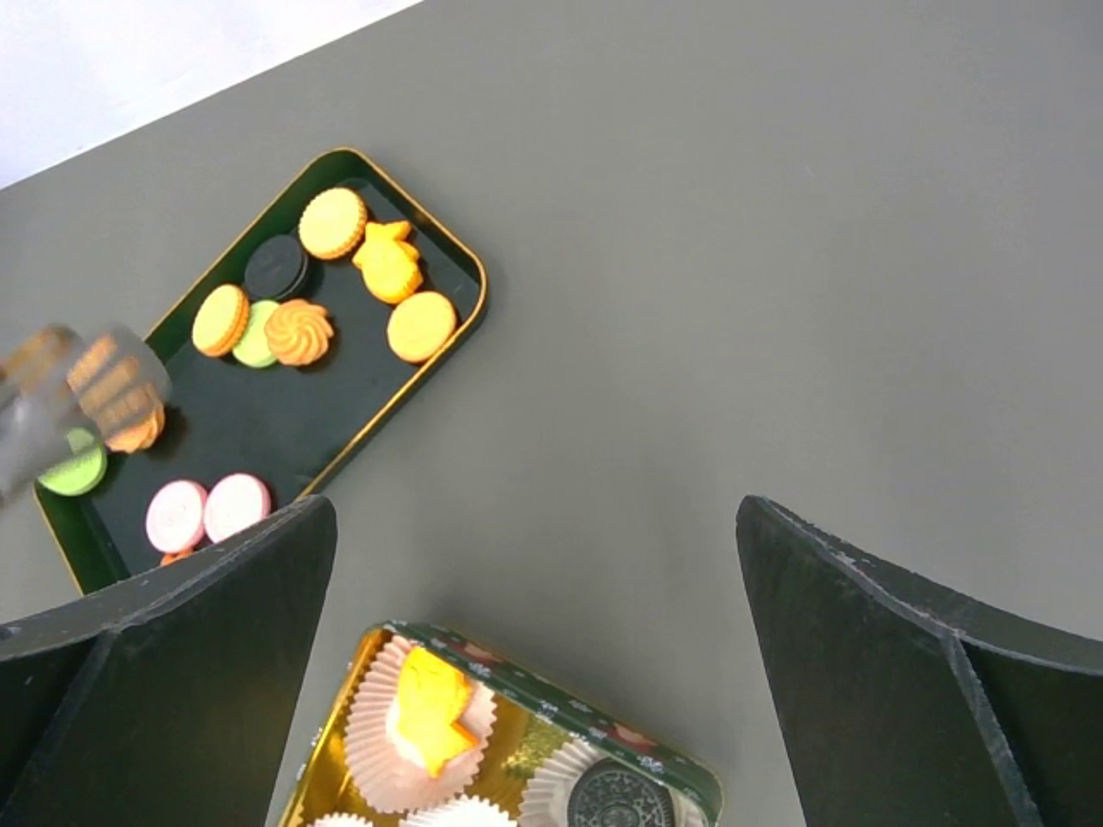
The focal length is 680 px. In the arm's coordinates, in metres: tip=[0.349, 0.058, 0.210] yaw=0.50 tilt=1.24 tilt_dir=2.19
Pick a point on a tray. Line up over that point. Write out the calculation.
Tray: at (311, 414)
Going straight down, the gripper lands at: (671, 592)
Offset right in the image ≈ -0.215 m
Offset up in the image ≈ 0.114 m
Image right, in the arm's axes = (cos(yaw), sin(yaw)) = (cos(0.50), sin(0.50)) = (0.878, 0.479)
Image up, in the arm's axes = (-sin(yaw), cos(yaw)) = (-0.479, 0.878)
Move = offset right · image right + offset up · image up = -0.215 · (0.878, 0.479) + 0.114 · (-0.479, 0.878) = (-0.243, -0.003) m
New position = tip + move = (0.349, 0.058) + (-0.243, -0.003) = (0.106, 0.055) m
Length of the move = √((-0.243)² + (-0.003)²) = 0.243 m
Lined up already (within 0.02 m)? 0.243 ≥ 0.02, so no
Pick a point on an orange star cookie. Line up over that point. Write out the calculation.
Orange star cookie: at (428, 712)
Going straight down, the gripper lands at: (671, 592)
Offset right in the image ≈ -0.116 m
Offset up in the image ≈ -0.054 m
Image right, in the arm's axes = (cos(yaw), sin(yaw)) = (cos(0.50), sin(0.50)) = (0.878, 0.479)
Image up, in the arm's axes = (-sin(yaw), cos(yaw)) = (-0.479, 0.878)
Move = offset right · image right + offset up · image up = -0.116 · (0.878, 0.479) + (-0.054) · (-0.479, 0.878) = (-0.076, -0.103) m
New position = tip + move = (0.349, 0.058) + (-0.076, -0.103) = (0.273, -0.045) m
Length of the move = √((-0.076)² + (-0.103)²) = 0.128 m
Lined up already (within 0.02 m)? 0.128 ≥ 0.02, so no
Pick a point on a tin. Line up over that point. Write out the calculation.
Tin: at (552, 698)
Going straight down, the gripper lands at: (671, 592)
Offset right in the image ≈ -0.052 m
Offset up in the image ≈ -0.047 m
Image right, in the arm's axes = (cos(yaw), sin(yaw)) = (cos(0.50), sin(0.50)) = (0.878, 0.479)
Image up, in the arm's axes = (-sin(yaw), cos(yaw)) = (-0.479, 0.878)
Move = offset right · image right + offset up · image up = -0.052 · (0.878, 0.479) + (-0.047) · (-0.479, 0.878) = (-0.023, -0.066) m
New position = tip + move = (0.349, 0.058) + (-0.023, -0.066) = (0.326, -0.008) m
Length of the move = √((-0.023)² + (-0.066)²) = 0.070 m
Lined up already (within 0.02 m)? 0.070 ≥ 0.02, so no
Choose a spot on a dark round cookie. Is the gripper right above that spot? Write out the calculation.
Dark round cookie: at (274, 264)
Going straight down, the gripper lands at: (671, 592)
Offset right in the image ≈ -0.245 m
Offset up in the image ≈ 0.217 m
Image right, in the arm's axes = (cos(yaw), sin(yaw)) = (cos(0.50), sin(0.50)) = (0.878, 0.479)
Image up, in the arm's axes = (-sin(yaw), cos(yaw)) = (-0.479, 0.878)
Move = offset right · image right + offset up · image up = -0.245 · (0.878, 0.479) + 0.217 · (-0.479, 0.878) = (-0.319, 0.073) m
New position = tip + move = (0.349, 0.058) + (-0.319, 0.073) = (0.030, 0.131) m
Length of the move = √((-0.319)² + 0.073²) = 0.327 m
Lined up (within 0.02 m)? 0.327 ≥ 0.02, so no
